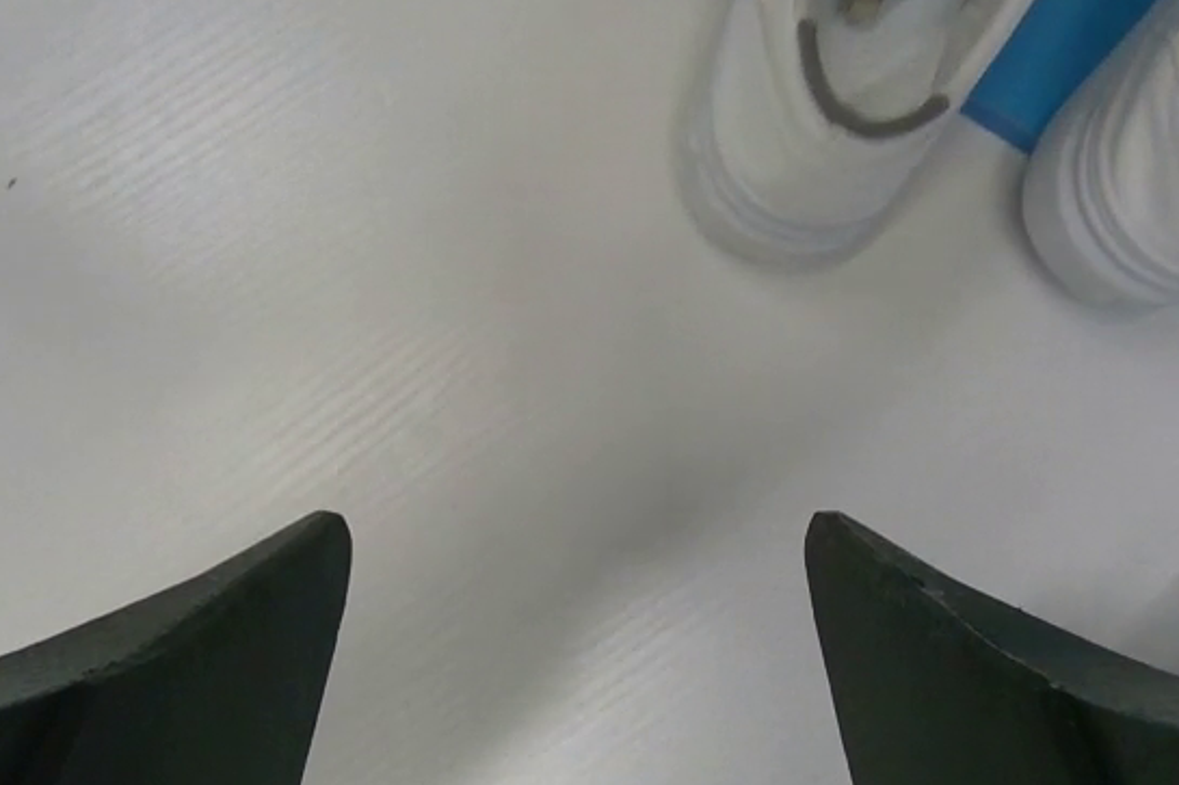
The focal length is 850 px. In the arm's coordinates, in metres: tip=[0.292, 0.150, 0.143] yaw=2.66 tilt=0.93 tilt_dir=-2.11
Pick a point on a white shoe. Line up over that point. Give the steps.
White shoe: at (879, 3)
Where the gripper would land: (551, 500)
Offset right in the image ≈ 0.091 m
Offset up in the image ≈ 0.143 m
Image right, in the arm's axes = (cos(yaw), sin(yaw)) = (cos(2.66), sin(2.66)) = (-0.886, 0.463)
Image up, in the arm's axes = (-sin(yaw), cos(yaw)) = (-0.463, -0.886)
Move = offset right * image right + offset up * image up = 0.091 * (-0.886, 0.463) + 0.143 * (-0.463, -0.886) = (-0.147, -0.085) m
Target = tip + move = (0.292, 0.150) + (-0.147, -0.085) = (0.145, 0.065) m
Distance to move = sqrt((-0.147)^2 + (-0.085)^2) = 0.170 m
Already lined up (within 0.02 m)? 0.170 >= 0.02, so no
